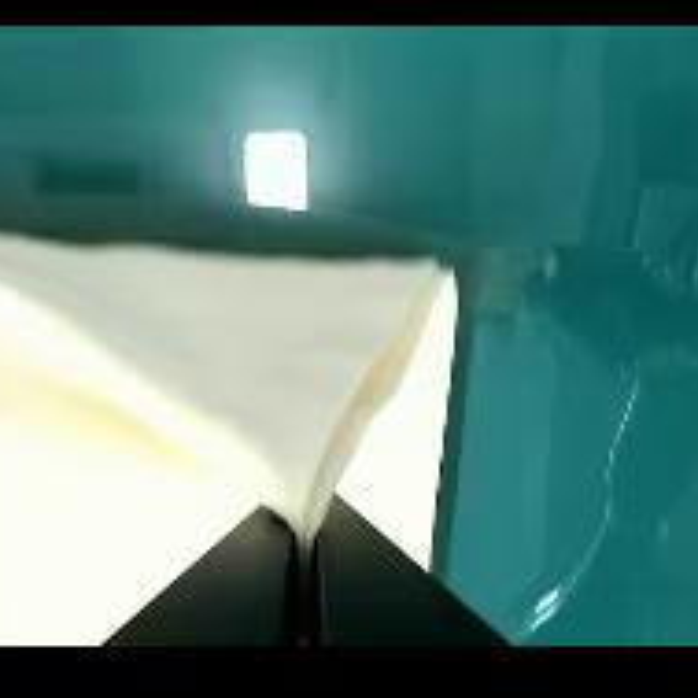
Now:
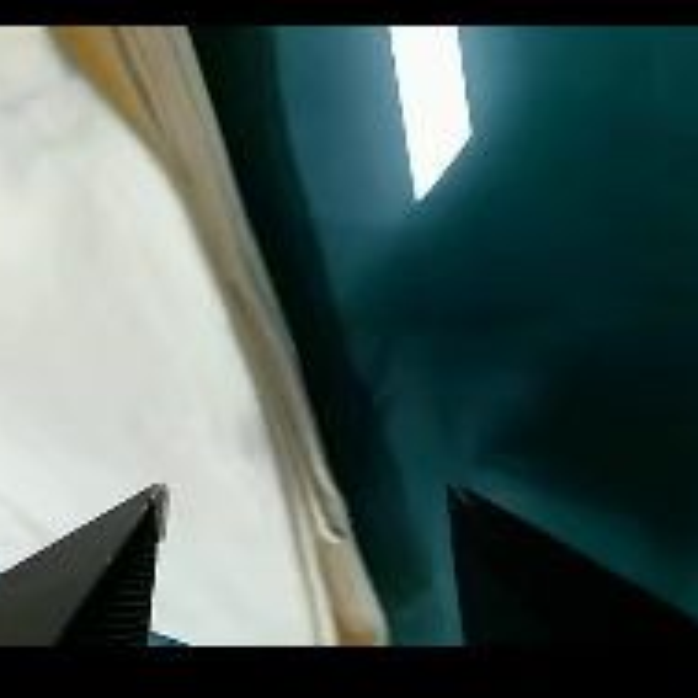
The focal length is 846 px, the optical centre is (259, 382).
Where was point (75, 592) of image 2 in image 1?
on the gripper
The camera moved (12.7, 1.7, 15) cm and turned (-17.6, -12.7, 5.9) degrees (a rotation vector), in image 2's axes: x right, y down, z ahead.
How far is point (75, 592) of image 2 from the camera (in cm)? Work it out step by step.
In image 1: it moves with the camera, so can't triangulate
Depth by eye ≈ 11.9 cm
